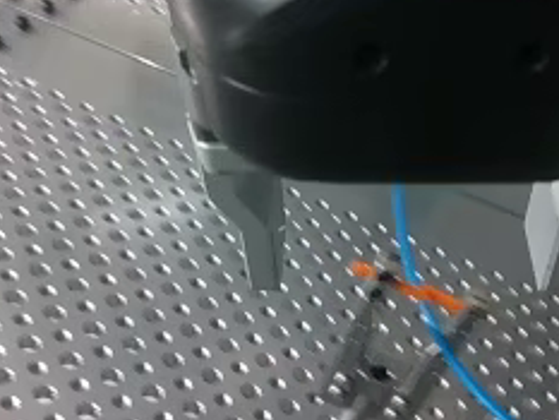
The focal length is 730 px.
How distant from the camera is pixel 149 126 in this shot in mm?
476

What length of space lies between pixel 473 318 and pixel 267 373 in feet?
0.436

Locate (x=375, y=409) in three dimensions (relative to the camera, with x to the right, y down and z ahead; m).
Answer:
(0.047, 0.099, 0.355)

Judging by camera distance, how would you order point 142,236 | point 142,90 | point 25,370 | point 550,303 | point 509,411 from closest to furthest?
point 25,370
point 509,411
point 142,236
point 550,303
point 142,90

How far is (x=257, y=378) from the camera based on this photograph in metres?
0.354

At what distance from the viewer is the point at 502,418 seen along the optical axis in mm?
364

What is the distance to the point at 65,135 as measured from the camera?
451mm

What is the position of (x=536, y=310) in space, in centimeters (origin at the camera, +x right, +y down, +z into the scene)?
(15.6, 6.1, 43.0)

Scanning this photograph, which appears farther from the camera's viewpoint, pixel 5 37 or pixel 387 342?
pixel 5 37

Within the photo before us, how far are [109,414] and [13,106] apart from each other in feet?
0.719

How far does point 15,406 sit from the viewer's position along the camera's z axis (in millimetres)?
323

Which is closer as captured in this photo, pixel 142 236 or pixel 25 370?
pixel 25 370

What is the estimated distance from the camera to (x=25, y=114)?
0.457 m

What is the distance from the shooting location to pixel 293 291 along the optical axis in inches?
15.69

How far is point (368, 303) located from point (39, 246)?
0.175m

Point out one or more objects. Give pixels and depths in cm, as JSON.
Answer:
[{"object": "orange-tabbed fork clip", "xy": [440, 296], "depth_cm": 42.1}]

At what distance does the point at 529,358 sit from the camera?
40.0 centimetres

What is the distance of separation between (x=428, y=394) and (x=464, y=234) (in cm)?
13.7
